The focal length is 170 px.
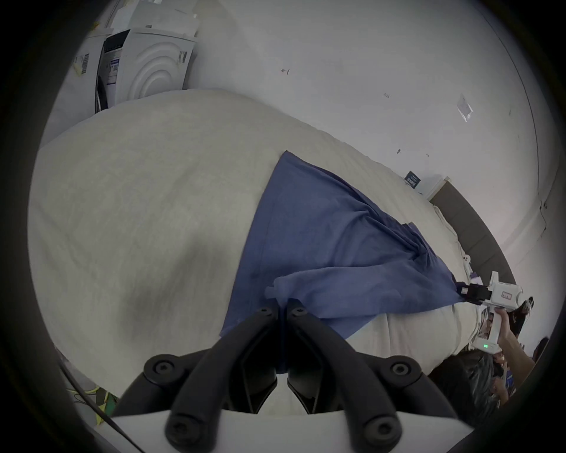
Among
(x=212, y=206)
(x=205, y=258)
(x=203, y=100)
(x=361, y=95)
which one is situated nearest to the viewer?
(x=205, y=258)

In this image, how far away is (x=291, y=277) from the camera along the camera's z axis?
0.511 ft

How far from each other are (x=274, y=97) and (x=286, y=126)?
523 millimetres

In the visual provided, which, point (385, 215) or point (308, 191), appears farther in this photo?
point (385, 215)

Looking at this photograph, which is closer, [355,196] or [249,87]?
[355,196]

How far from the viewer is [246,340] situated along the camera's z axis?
0.200 ft

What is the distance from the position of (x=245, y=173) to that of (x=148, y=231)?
0.559 ft

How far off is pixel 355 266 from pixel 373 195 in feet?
1.077

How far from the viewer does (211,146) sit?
0.896 ft

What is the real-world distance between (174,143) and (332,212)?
0.308 m

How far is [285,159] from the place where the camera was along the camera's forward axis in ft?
1.086

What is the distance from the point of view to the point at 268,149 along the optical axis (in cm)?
35.1

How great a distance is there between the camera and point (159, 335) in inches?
3.49

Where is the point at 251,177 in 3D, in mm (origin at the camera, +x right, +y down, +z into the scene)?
(-51, -79, 257)

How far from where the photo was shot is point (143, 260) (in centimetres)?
11.7

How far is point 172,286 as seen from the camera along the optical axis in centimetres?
11.8

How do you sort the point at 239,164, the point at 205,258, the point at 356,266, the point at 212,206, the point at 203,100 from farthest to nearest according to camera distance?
the point at 203,100 → the point at 239,164 → the point at 356,266 → the point at 212,206 → the point at 205,258

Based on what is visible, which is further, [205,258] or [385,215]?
[385,215]

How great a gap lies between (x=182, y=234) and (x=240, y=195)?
98mm

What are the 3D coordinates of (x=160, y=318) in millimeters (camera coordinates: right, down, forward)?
(-99, 74, 97)

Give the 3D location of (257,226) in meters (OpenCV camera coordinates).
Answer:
(-0.031, 0.000, 0.198)

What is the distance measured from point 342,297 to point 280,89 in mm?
1137

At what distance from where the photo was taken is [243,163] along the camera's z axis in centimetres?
27.5
